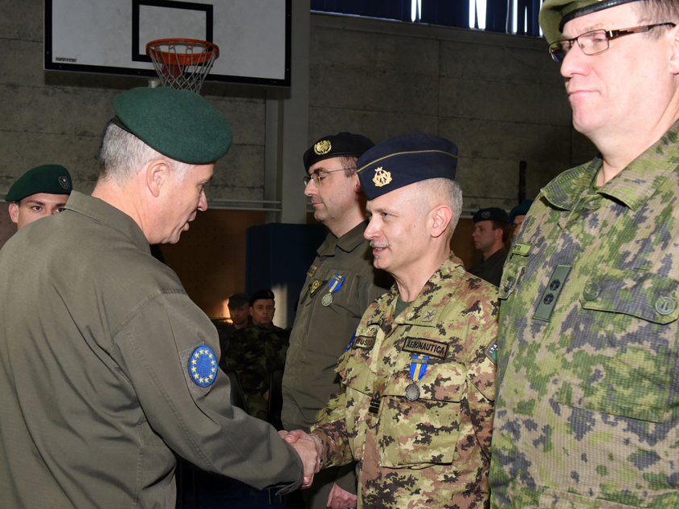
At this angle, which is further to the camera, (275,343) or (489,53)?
(489,53)

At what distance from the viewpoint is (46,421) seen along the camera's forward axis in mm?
1249

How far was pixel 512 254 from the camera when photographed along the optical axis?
134 cm

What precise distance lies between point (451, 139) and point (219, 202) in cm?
322

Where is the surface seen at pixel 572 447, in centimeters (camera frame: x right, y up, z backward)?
(40, -34, -105)

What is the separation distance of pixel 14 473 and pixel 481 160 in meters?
7.69

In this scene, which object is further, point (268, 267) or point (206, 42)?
point (268, 267)

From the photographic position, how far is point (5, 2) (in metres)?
6.74

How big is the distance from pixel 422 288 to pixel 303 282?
16.5 feet

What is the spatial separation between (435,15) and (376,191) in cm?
703

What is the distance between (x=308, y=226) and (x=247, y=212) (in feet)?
3.25

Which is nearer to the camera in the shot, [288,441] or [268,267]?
[288,441]

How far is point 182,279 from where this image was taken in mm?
7312

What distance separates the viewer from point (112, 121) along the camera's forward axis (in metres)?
1.45

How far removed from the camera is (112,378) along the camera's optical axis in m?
1.24

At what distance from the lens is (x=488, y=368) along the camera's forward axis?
5.16ft

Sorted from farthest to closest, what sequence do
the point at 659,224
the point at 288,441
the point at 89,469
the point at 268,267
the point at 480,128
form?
1. the point at 480,128
2. the point at 268,267
3. the point at 288,441
4. the point at 89,469
5. the point at 659,224

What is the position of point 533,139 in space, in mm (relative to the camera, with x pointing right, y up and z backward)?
(2724, 1615, -8486)

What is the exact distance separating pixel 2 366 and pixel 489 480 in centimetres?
106

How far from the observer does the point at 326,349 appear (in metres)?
2.38

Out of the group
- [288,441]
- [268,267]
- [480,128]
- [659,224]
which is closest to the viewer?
[659,224]

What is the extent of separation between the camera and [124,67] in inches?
207

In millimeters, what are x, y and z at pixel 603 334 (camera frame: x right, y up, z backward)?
(450, -136, -1032)
